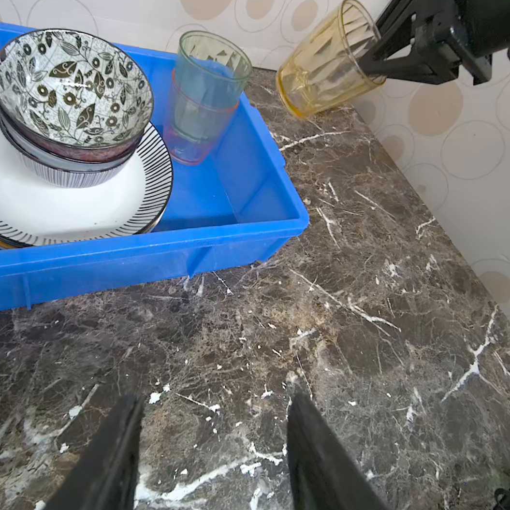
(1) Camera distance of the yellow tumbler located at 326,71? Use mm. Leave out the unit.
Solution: 335
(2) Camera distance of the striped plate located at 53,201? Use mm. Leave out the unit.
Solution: 302
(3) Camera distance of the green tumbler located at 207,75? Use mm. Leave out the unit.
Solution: 333
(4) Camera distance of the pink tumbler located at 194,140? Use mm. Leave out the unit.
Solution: 396
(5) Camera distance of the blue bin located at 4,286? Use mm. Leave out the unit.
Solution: 231
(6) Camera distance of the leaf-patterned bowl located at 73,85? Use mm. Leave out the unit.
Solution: 301
